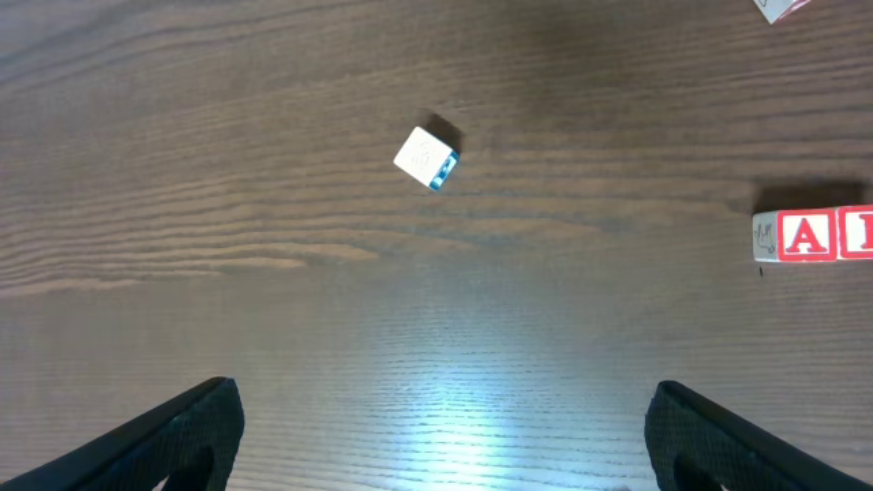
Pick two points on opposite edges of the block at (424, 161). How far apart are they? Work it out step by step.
True size ~ 3.0 cm
Edges: (414, 178), (439, 140)
Size in pixels = sqrt((439 - 414)**2 + (178 - 140)**2) = 45 px
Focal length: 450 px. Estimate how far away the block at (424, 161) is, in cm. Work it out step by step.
Depth = focal length * true size / size in pixels = 450 * 3.0 / 45 = 30.0 cm
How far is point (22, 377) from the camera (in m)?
0.411
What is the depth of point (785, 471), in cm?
5.9
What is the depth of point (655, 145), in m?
0.295
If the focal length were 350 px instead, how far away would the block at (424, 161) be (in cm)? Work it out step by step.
Depth = focal length * true size / size in pixels = 350 * 3.0 / 45 = 23.3 cm
